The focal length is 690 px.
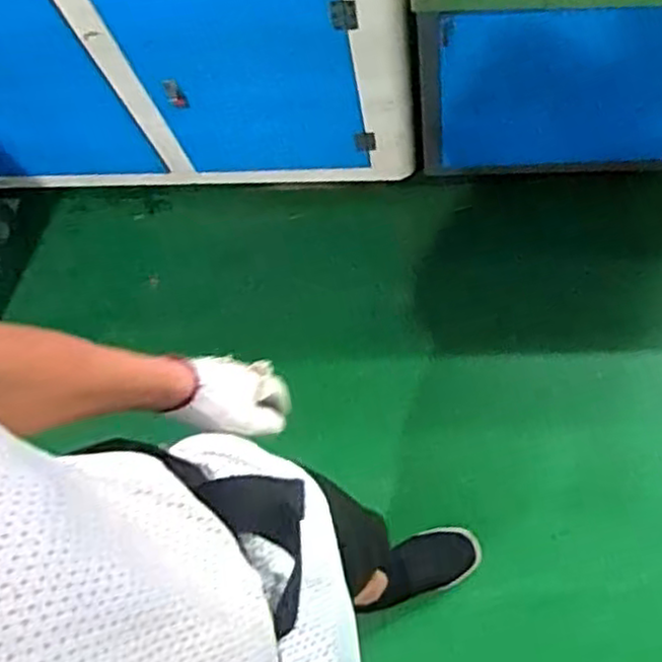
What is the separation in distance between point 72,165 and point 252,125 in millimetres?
471

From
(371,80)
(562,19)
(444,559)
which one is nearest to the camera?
(562,19)

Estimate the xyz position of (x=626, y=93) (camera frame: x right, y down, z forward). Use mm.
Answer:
(559, -448, 1184)

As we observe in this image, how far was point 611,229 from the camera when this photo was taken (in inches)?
59.51

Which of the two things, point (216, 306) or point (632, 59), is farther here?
point (216, 306)

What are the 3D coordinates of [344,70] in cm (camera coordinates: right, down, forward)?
(2.6, -48.4, 122.3)

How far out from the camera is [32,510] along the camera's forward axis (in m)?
0.331

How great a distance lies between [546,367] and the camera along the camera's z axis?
1.474 metres

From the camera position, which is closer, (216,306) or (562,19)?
(562,19)

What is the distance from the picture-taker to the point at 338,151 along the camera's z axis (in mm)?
1489

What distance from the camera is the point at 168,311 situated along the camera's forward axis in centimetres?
166.7

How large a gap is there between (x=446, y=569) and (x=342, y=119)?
0.893 meters

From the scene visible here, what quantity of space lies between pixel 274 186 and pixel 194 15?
1.892ft

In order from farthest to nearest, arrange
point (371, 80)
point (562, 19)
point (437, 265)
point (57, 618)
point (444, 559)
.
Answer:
point (437, 265)
point (444, 559)
point (371, 80)
point (562, 19)
point (57, 618)

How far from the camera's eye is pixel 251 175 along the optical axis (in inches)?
63.33

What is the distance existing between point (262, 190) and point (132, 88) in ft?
1.368

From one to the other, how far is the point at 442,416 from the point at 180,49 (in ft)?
2.867

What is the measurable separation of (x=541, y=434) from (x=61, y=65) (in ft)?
3.822

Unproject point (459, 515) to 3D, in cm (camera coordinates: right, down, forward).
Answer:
(26.4, 34.6, 142.0)

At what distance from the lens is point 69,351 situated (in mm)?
563

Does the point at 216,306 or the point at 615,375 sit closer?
the point at 615,375

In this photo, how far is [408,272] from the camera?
1.593 meters

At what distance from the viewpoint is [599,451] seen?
137.1cm
